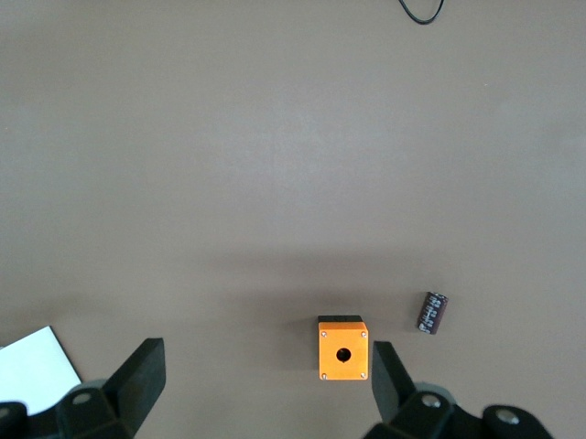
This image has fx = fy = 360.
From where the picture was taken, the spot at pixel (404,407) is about 10.4 centimeters away.
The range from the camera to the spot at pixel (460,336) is 58.6 centimeters.
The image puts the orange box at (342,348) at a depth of 54.6 centimeters.
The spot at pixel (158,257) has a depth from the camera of 58.4 centimeters.
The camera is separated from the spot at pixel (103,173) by 57.3 centimeters.
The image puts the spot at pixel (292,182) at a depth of 56.9 centimeters.
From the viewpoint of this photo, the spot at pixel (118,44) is 55.5 centimeters away.
